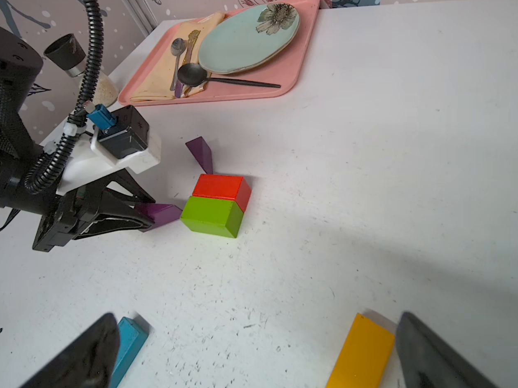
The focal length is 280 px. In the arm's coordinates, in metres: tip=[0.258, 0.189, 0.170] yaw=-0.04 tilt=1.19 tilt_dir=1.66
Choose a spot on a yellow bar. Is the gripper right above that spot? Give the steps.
Yellow bar: pixel (356, 365)
Spot straight below the gripper: (321, 379)
Gap right in the image ≈ 0.027 m
Gap up in the image ≈ 0.006 m
Image right, in the arm's axes = (cos(yaw), sin(yaw)) = (cos(-0.04), sin(-0.04)) = (0.999, -0.040)
Image up, in the arm's axes = (-sin(yaw), cos(yaw)) = (0.040, 0.999)
Move = gap right × image right + gap up × image up = 0.027 × (0.999, -0.040) + 0.006 × (0.040, 0.999) = (0.027, 0.005) m
Goal = tip + move = (0.258, 0.189) + (0.027, 0.005) = (0.285, 0.194) m
Distance to move = √(0.027² + 0.005²) = 0.027 m
Lined up (within 0.02 m)? 0.027 ≥ 0.02, so no
